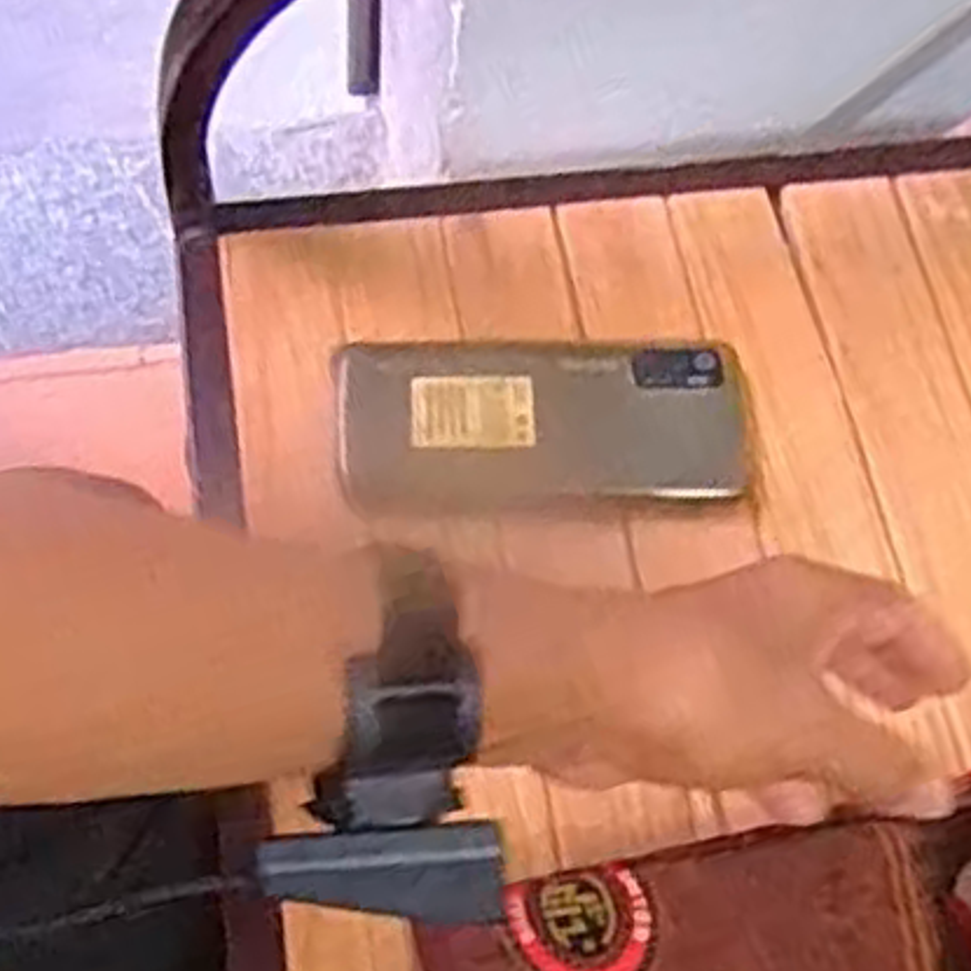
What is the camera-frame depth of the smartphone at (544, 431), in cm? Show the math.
Edge pixels: (336, 434), (752, 426)
Actual size across the view: about 16.8 cm
Apparent size = sqrt((752 - 336)^2 + (434 - 426)^2) = 416 px
Focal length: about 1450 px
Depth = focal length * actual size / apparent size = 1450 * 16.8 / 416 = 58.6 cm
